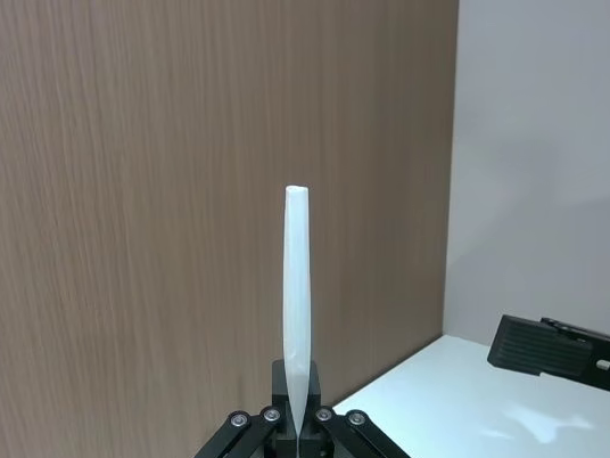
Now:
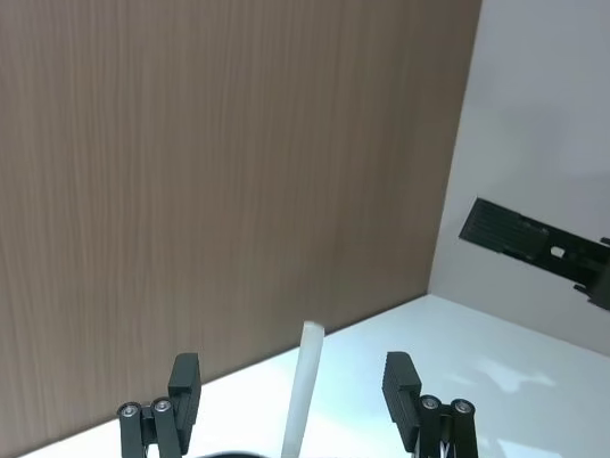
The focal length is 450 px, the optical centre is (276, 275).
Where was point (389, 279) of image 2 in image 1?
[402, 327]
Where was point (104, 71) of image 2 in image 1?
[81, 179]
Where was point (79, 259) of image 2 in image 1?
[73, 373]
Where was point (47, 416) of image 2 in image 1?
out of view
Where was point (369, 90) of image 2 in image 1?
[357, 146]
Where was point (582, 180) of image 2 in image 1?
[588, 207]
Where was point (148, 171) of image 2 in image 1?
[138, 270]
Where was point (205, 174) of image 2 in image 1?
[198, 261]
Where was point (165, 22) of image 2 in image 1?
[140, 119]
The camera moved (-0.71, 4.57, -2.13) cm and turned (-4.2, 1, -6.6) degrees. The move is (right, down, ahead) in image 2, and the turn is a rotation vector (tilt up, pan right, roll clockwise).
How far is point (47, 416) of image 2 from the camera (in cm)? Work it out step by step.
Match in image 1: out of view, so can't triangulate
Depth by eye ≈ 39.3 cm
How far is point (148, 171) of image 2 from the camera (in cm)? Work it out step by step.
Match in image 1: (138, 270)
Lens distortion: small
Corrected for the turn = (138, 270) rotated by (4.2, -1, 6.6) degrees = (132, 220)
Parallax in y = 220 - 171 = 49 px
Pixels from centre = 220 - 275 = -55 px
Depth = (focal length × move down - pixels from centre × move ahead) / parallax = (450 × 4.57 - (-55) × (-2.13)) / 49 = (2056.5 - 117.15) / 49 = 1939.35 / 49 = 39.6 cm
